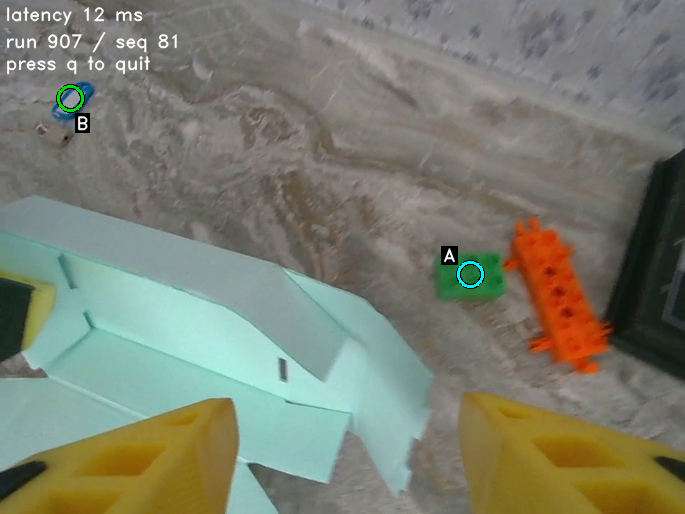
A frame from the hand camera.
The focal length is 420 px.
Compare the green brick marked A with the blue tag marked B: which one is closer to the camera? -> the green brick
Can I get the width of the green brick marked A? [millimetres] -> 35 millimetres
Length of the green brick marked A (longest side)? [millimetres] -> 51 millimetres
